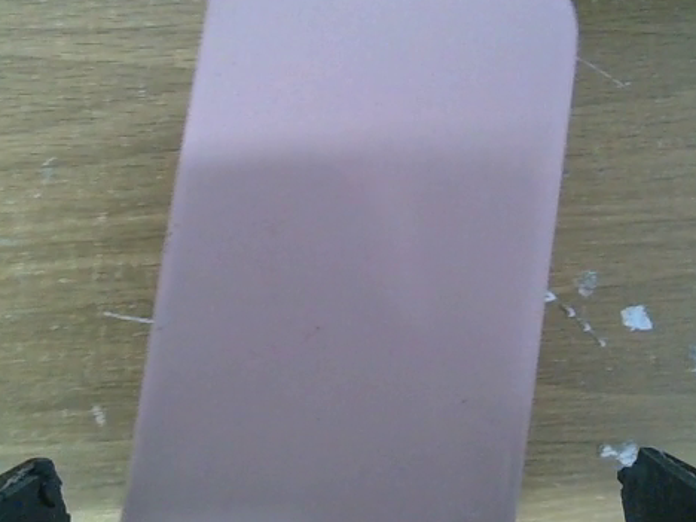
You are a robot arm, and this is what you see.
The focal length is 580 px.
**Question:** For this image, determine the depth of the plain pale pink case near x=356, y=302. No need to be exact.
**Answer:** 0.10 m

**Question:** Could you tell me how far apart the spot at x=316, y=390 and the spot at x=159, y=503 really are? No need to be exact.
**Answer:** 0.03 m

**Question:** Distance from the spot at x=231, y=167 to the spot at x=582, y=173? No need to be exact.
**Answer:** 0.08 m

